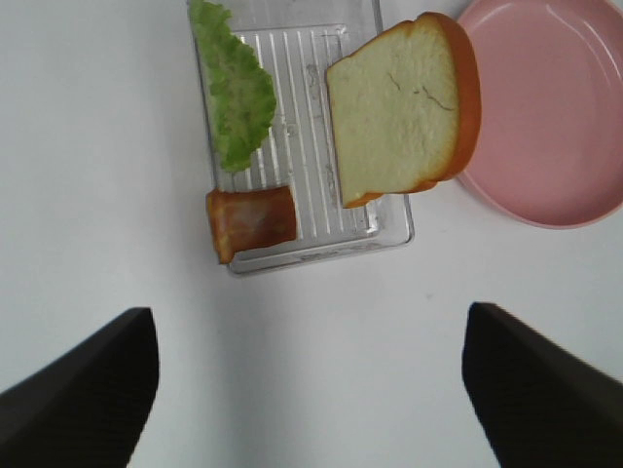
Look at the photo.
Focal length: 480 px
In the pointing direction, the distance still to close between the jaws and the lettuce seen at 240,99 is 25.8 cm.
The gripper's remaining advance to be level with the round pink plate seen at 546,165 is 29.9 cm.
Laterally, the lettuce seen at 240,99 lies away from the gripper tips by 4.7 cm left.
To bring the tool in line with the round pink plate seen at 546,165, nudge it right.
